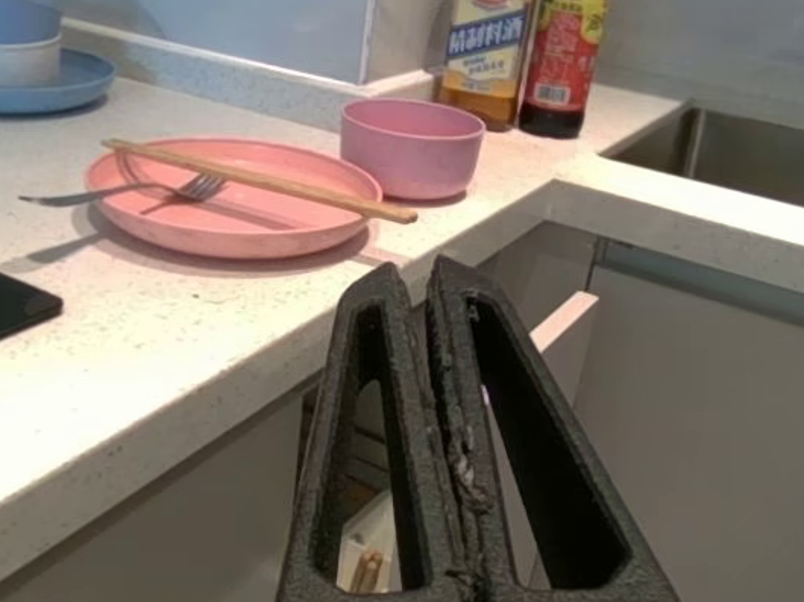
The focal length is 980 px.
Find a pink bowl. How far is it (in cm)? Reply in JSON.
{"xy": [410, 141], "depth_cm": 72.4}
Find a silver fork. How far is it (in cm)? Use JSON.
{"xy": [207, 182], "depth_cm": 70.5}
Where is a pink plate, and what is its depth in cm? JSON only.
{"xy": [288, 232], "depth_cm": 59.9}
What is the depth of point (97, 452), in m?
0.412
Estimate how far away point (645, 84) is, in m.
1.273
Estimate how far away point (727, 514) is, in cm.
89.2
